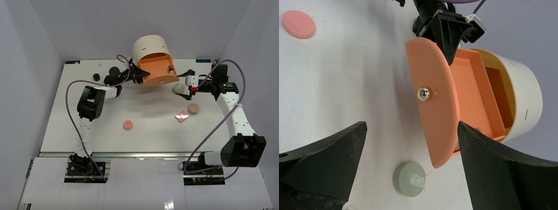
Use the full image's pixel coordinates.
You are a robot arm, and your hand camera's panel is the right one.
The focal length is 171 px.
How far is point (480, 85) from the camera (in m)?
0.370
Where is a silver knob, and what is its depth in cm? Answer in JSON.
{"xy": [423, 93], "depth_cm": 25.1}
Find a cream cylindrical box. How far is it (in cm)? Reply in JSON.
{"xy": [523, 100], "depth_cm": 33.3}
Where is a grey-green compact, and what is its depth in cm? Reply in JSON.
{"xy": [410, 179], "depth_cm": 39.0}
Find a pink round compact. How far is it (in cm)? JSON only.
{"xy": [298, 24], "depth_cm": 34.5}
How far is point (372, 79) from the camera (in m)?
0.429
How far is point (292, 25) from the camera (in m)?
0.337
